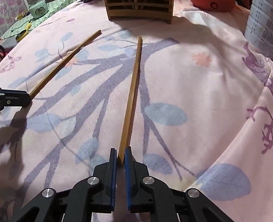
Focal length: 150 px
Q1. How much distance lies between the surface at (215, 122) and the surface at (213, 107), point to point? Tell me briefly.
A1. ~0.018 m

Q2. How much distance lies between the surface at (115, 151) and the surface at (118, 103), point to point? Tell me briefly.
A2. ~0.056 m

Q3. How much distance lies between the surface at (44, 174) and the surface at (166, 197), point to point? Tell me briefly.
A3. ~0.119 m

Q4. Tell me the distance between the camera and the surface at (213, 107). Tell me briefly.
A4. 0.147 m from the camera.

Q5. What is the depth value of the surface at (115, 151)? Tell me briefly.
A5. About 0.118 m from the camera.

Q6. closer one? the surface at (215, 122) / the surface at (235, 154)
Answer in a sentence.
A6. The surface at (235, 154) is closest.

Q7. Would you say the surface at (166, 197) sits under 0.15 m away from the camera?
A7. Yes.

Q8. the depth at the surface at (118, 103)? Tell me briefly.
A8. Approximately 0.155 m.

